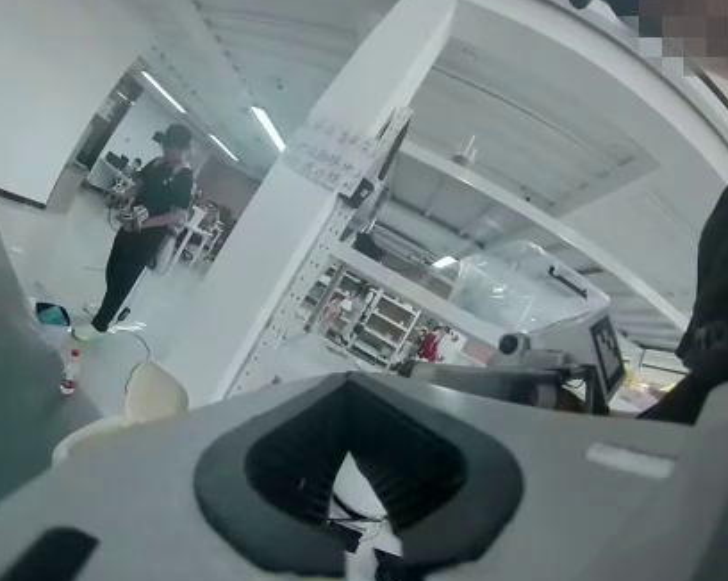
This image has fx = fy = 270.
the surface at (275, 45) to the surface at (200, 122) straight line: 2.7m
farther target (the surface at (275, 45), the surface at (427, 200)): The surface at (275, 45)
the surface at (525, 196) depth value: 2.4m
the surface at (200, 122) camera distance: 3.5m
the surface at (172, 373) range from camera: 0.8m
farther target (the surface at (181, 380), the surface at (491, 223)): The surface at (491, 223)
